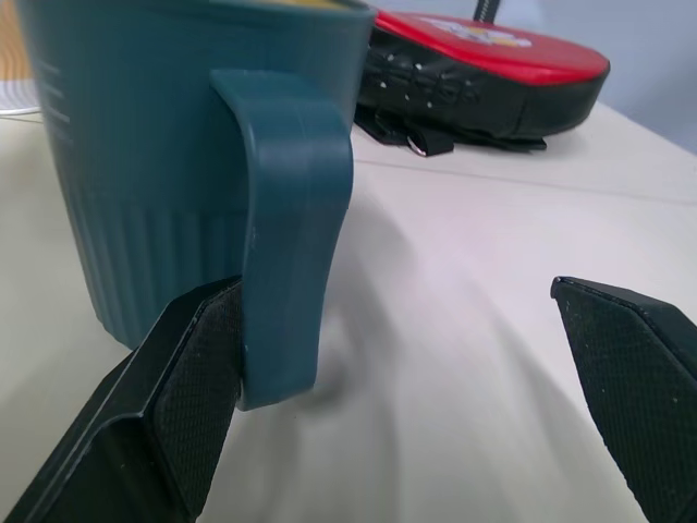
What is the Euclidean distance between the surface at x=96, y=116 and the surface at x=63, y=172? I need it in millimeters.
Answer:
Approximately 23 millimeters.
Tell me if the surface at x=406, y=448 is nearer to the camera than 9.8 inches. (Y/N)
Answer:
Y
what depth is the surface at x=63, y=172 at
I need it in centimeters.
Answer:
It's roughly 9.5 centimeters from the lens.
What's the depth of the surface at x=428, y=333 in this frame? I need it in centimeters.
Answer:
The depth is 15.1 centimeters.
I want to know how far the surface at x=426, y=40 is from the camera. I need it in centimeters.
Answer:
The camera is 26.2 centimeters from the surface at x=426, y=40.
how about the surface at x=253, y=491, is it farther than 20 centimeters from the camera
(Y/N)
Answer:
N
